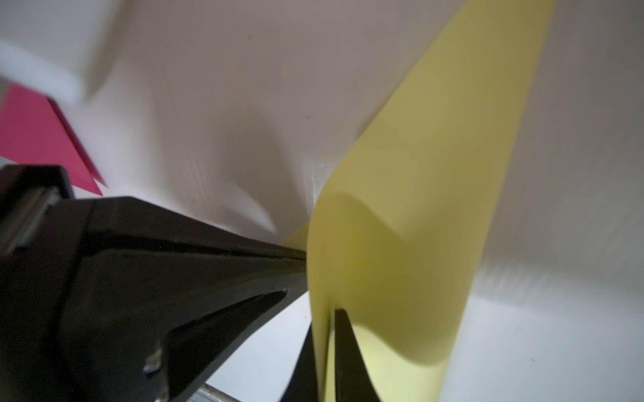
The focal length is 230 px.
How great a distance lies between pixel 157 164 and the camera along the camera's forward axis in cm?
12.1

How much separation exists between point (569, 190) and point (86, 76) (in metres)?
0.203

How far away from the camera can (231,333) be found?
0.316 feet

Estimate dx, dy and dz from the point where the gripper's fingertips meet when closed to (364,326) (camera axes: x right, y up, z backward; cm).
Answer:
(1.9, -0.9, -1.7)

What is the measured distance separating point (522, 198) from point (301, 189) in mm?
79

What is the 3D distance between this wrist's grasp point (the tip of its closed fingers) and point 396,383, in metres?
0.063

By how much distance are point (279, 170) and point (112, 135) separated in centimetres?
10.0

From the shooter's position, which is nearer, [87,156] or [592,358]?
[592,358]

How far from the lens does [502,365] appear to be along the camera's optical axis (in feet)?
0.333

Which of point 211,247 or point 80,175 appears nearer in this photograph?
point 211,247

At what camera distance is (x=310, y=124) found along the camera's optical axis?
3.35 inches

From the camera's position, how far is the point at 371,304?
107mm

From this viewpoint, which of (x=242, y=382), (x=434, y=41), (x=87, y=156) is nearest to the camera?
(x=434, y=41)

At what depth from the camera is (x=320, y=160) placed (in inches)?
3.57

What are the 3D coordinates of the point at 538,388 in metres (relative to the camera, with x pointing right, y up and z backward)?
(0.094, -0.079, -0.100)

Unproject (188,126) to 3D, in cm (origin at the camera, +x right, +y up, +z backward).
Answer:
(-6.3, 3.1, -10.4)

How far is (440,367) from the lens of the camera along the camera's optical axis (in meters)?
0.113

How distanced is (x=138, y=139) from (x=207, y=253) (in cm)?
8.2

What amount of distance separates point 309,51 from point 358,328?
115mm

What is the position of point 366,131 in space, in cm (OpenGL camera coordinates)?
(1.4, 2.2, -7.9)

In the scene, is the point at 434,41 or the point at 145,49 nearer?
the point at 434,41

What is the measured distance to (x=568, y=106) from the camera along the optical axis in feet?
0.199

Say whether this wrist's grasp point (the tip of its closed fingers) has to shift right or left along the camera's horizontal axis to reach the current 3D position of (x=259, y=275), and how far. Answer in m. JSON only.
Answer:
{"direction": "left", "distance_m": 0.025}

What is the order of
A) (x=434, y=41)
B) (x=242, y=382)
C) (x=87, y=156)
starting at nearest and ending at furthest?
(x=434, y=41) < (x=87, y=156) < (x=242, y=382)

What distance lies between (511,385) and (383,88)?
136 mm

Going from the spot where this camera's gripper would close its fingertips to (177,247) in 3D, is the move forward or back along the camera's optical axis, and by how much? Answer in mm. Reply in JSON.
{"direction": "back", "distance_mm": 19}

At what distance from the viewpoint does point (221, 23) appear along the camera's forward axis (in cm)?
8.0
